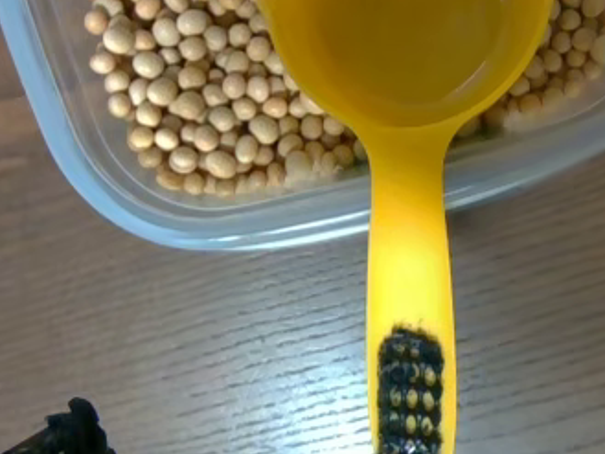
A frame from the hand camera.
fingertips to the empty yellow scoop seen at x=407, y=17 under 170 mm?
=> Yes
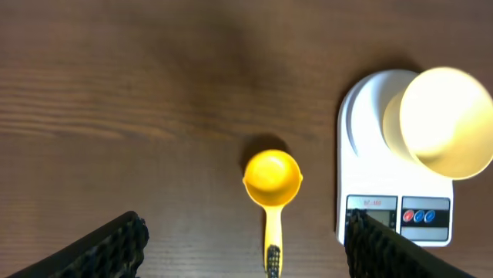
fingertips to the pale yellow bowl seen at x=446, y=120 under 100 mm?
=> No
